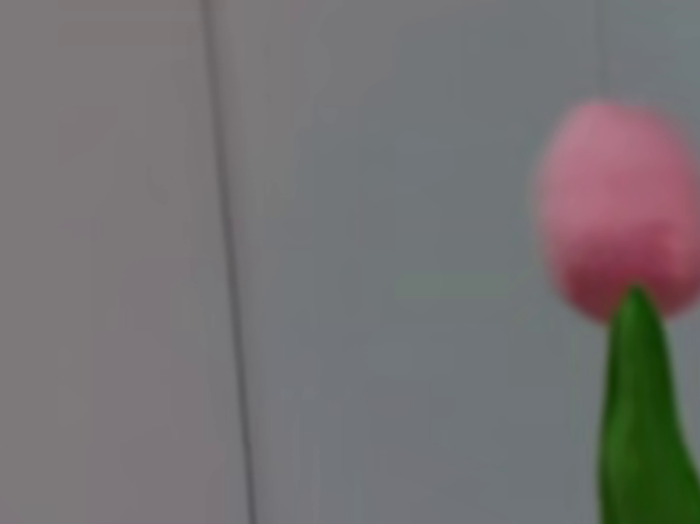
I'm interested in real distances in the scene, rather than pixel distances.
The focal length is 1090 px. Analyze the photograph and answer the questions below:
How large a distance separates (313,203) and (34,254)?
21.2cm

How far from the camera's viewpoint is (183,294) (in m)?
0.899

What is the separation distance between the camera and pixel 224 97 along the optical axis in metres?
0.893

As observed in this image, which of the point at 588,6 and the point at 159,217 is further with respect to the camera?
the point at 159,217

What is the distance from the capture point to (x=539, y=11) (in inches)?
27.36

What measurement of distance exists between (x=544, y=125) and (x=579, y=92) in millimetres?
33

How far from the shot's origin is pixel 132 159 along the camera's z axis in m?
0.866

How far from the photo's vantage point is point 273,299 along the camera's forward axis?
88.4cm

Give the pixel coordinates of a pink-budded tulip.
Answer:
(625, 210)

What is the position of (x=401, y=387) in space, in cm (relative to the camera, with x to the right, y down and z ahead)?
(3.8, 9.1, 78.6)

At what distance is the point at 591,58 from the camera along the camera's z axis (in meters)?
0.675

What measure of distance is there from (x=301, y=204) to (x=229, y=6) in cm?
17.0

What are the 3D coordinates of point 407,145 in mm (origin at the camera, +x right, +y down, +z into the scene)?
(41, -83, 779)

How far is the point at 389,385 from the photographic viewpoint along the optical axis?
79.4cm

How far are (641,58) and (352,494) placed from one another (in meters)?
0.393

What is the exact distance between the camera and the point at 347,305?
82.5cm
